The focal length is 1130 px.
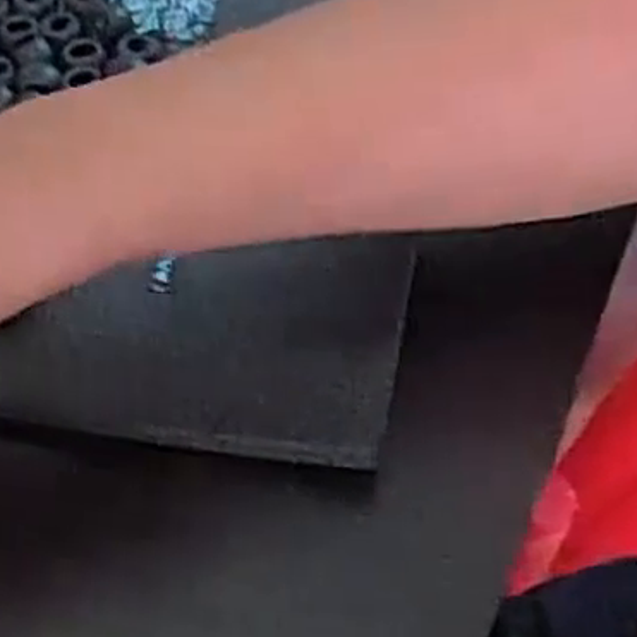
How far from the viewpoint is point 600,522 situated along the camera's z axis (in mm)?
953

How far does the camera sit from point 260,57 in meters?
0.290

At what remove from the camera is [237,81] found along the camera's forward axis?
28.5 cm

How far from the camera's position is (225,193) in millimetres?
282

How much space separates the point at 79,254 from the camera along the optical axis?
10.34 inches

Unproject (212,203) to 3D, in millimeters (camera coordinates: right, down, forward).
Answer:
(-27, -28, 282)

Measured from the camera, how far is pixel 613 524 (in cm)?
96.8

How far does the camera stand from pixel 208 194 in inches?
11.00

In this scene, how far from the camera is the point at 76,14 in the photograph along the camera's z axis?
16.51 inches

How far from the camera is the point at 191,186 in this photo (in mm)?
275
